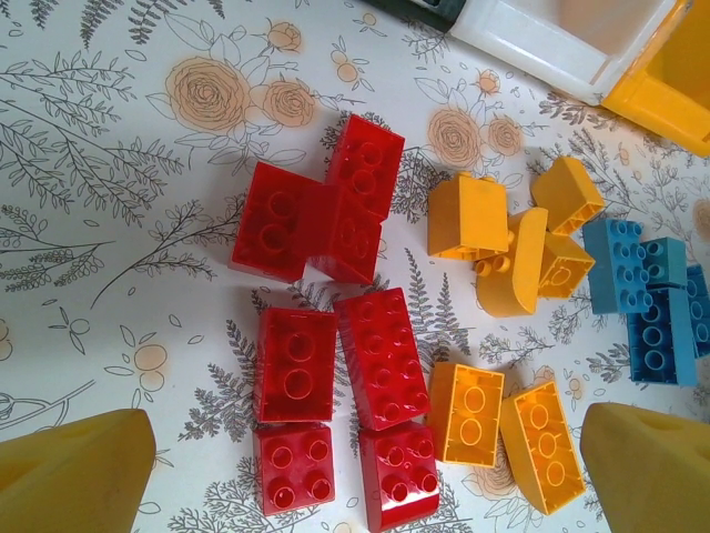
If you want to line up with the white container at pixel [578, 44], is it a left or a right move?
right
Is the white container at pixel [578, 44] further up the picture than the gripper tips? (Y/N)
Y
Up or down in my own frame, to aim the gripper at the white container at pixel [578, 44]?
up
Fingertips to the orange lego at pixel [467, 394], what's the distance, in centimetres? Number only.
14.3
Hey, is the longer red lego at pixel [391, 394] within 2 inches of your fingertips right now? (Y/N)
N
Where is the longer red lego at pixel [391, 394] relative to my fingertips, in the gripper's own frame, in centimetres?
right 1.3, down 7.2, forward 8.9
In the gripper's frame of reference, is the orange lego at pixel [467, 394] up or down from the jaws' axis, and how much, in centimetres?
down 8.4
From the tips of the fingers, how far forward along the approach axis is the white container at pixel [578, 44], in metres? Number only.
0.231
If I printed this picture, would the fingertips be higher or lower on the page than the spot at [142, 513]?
higher
